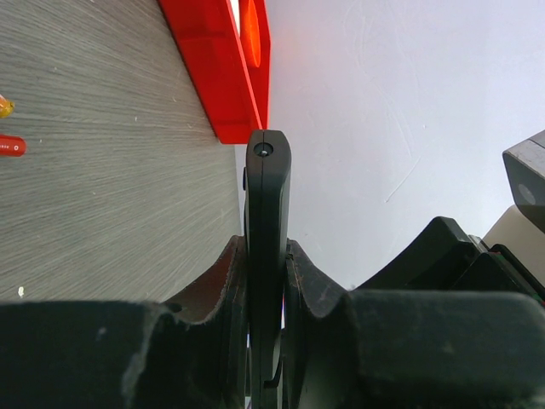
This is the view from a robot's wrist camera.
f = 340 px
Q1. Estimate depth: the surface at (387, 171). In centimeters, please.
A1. Close to 69.4 centimeters.

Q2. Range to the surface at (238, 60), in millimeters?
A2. Roughly 385 millimeters from the viewpoint.

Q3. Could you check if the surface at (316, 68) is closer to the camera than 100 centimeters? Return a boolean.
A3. True

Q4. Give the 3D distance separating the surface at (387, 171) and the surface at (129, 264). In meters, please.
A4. They're about 0.563 meters apart.

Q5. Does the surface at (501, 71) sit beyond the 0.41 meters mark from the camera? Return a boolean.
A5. True

